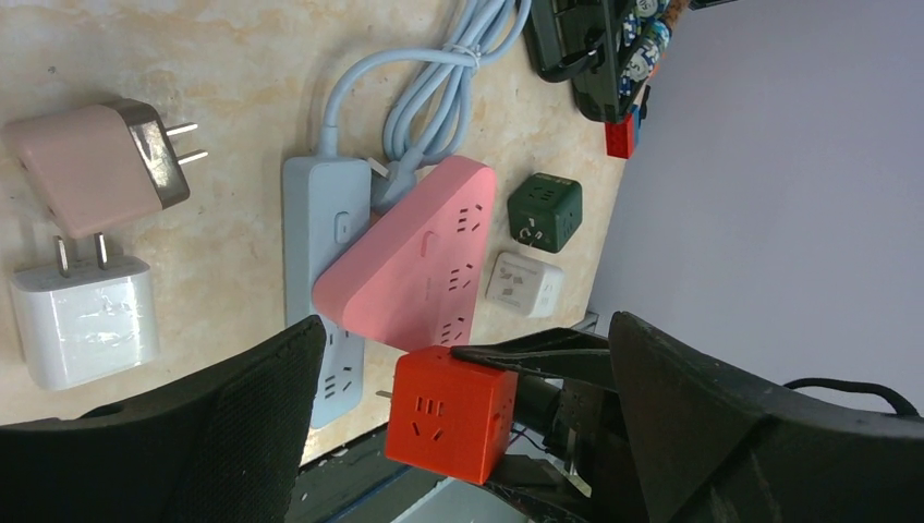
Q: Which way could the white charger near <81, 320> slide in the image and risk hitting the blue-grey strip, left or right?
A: right
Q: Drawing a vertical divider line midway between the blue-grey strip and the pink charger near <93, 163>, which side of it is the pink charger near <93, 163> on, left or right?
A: left
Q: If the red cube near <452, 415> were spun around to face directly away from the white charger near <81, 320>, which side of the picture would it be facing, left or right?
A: right
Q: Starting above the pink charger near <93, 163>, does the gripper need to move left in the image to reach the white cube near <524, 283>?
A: no
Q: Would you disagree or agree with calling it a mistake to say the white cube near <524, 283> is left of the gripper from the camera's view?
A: agree
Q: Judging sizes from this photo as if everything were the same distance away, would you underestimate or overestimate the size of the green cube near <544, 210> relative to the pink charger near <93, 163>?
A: underestimate
